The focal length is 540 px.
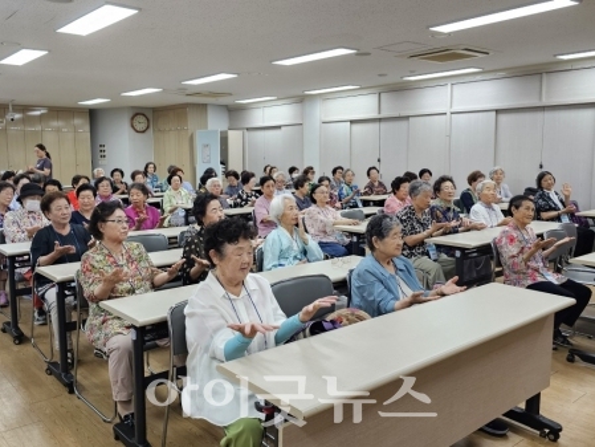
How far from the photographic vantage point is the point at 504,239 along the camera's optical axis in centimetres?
406

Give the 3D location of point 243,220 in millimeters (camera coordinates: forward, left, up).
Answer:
(2421, 246, 12)

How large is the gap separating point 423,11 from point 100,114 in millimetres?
12301

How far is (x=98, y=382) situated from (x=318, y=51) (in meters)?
4.66

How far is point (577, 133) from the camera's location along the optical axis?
320 inches

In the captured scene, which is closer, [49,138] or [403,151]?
[403,151]

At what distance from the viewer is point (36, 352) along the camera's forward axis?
4.20 m

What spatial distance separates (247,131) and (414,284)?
11584 millimetres

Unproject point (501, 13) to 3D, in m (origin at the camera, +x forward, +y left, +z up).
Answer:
(4.97, -1.89, 1.94)

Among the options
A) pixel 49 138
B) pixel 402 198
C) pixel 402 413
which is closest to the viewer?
pixel 402 413

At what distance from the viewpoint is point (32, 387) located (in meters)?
3.53

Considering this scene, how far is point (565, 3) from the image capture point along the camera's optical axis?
4.65 m

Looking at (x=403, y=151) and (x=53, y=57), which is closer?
(x=53, y=57)

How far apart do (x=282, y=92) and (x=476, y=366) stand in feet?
31.3

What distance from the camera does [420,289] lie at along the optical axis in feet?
10.3

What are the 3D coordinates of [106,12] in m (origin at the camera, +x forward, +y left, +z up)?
(4.72, 1.69, 1.86)

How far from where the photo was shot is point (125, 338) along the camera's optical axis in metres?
2.82

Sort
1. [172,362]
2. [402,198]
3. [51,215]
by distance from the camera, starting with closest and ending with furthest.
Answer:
1. [172,362]
2. [51,215]
3. [402,198]

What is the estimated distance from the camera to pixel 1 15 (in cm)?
483

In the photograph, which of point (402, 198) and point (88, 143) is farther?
point (88, 143)

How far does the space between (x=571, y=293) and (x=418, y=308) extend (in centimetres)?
209

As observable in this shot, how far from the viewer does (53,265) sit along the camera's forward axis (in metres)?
3.66

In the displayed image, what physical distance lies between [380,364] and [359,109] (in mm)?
9805
